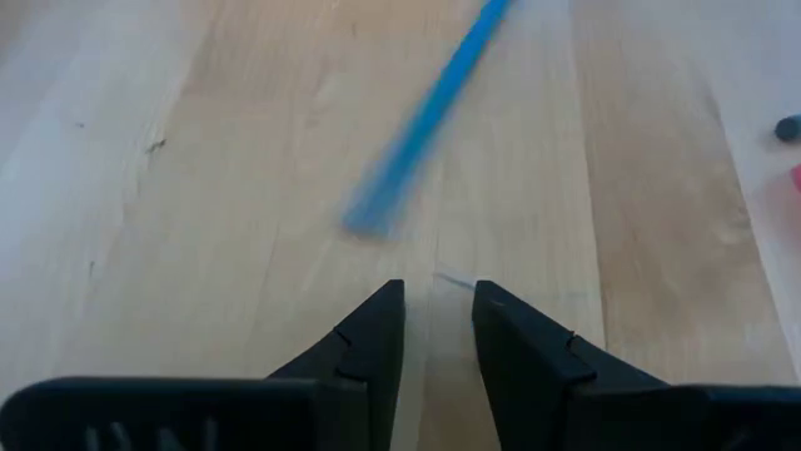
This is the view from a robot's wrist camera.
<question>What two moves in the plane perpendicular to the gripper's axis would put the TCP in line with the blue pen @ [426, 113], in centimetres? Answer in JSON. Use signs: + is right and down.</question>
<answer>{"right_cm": -0.3, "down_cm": -4.6}</answer>
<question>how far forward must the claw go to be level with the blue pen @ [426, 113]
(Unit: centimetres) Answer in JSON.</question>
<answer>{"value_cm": 4.0}</answer>
